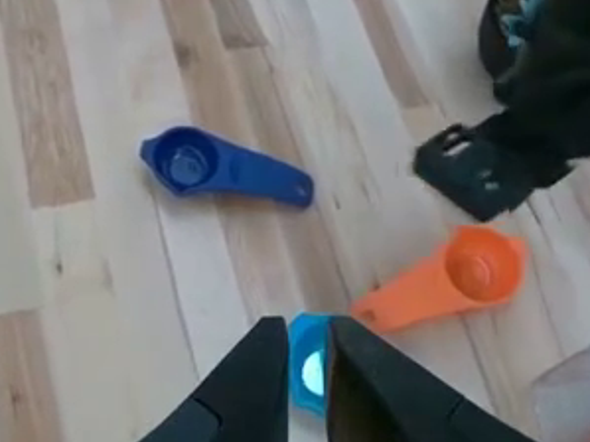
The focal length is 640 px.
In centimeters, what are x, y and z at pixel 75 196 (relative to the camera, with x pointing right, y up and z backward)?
(-16.6, 1.8, -47.2)

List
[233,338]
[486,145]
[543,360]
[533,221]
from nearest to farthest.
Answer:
[486,145]
[233,338]
[543,360]
[533,221]

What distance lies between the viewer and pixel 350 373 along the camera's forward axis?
8.9 cm

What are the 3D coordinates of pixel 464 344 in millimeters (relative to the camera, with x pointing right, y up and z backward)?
(125, -92, -485)

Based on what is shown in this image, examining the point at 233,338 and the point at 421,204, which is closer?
the point at 233,338

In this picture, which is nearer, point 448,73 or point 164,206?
point 164,206

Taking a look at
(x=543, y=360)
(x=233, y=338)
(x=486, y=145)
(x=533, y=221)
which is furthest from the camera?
(x=533, y=221)

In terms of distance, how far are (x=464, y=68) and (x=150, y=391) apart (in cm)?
39.7

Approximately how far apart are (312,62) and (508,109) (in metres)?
0.23

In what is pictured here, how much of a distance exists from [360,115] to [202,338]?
0.24 metres

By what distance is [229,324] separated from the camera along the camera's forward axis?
0.46 meters

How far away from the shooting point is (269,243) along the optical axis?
1.599 ft

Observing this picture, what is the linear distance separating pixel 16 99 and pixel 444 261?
0.35m

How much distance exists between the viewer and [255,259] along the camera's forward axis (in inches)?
18.89

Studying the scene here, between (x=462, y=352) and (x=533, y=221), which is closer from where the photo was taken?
(x=462, y=352)

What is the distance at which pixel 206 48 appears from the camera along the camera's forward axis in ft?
1.81

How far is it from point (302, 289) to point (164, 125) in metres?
0.17

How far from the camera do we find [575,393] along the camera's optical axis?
1.596ft

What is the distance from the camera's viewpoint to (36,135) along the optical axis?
0.49m

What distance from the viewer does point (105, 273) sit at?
0.45 m

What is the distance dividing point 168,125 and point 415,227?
21.4 cm

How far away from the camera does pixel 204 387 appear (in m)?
0.08

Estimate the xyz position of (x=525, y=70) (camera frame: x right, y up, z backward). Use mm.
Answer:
(121, 80, -350)
